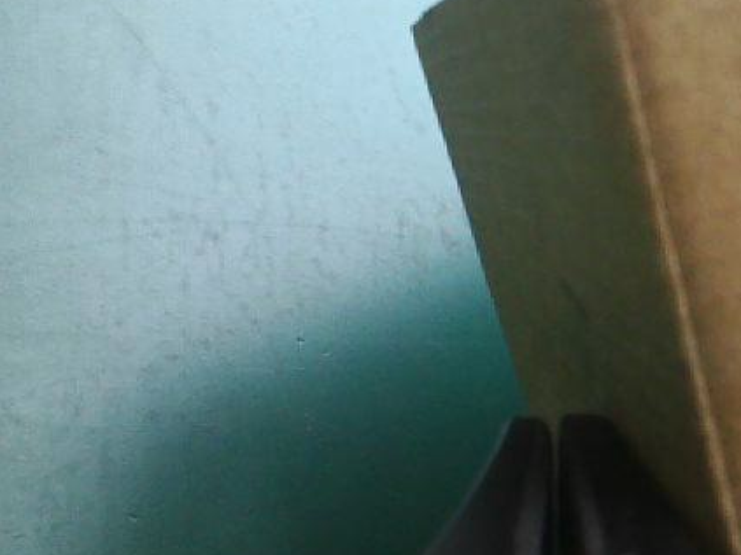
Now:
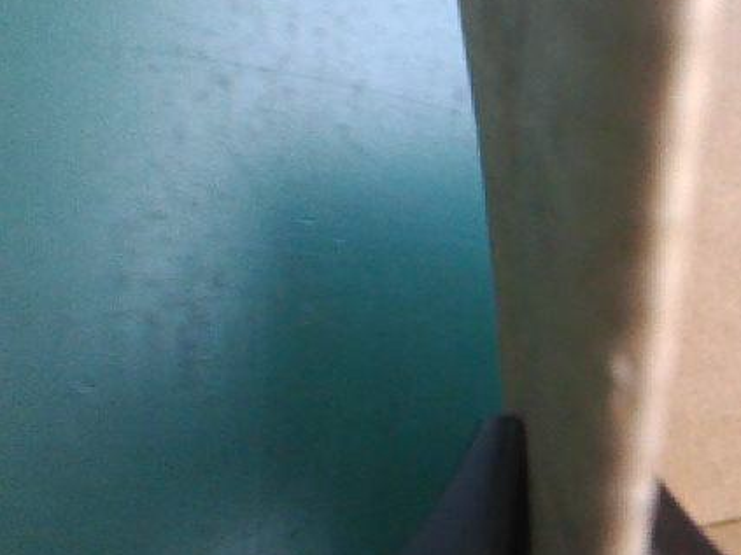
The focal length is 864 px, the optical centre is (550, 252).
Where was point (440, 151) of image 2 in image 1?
[396, 287]
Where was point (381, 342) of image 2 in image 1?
[377, 449]
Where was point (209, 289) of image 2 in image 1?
[232, 426]
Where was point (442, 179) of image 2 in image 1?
[401, 309]
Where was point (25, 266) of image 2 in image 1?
[76, 429]
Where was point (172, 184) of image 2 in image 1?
[189, 342]
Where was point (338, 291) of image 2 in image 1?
[337, 412]
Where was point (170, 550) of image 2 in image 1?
out of view
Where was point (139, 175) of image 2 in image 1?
[161, 339]
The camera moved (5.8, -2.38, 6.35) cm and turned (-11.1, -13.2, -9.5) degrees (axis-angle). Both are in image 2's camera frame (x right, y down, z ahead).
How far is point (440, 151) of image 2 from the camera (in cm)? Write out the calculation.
In image 1: (396, 287)
Lens distortion: small
Corrected for the turn = (396, 287) rotated by (11.1, 13.2, 9.5) degrees = (606, 110)
Parallax in x = 606 - 440 = 166 px
Pixels from centre = 606 - 550 = 56 px
Depth = (focal length * move right - pixels from centre * move ahead) / parallax = (864 * 5.8 - 56 * 6.35) / 166 = (5011.2 - 355.6) / 166 = 4655.6 / 166 = 28.0 cm
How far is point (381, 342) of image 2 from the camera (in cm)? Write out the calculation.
In image 1: (377, 449)
Lens distortion: small
Corrected for the turn = (377, 449) rotated by (11.1, 13.2, 9.5) degrees = (564, 262)
Parallax in x = 564 - 381 = 183 px
Pixels from centre = 564 - 550 = 14 px
Depth = (focal length * move right - pixels from centre * move ahead) / parallax = (864 * 5.8 - 14 * 6.35) / 183 = (5011.2 - 88.9) / 183 = 4922.3 / 183 = 26.9 cm
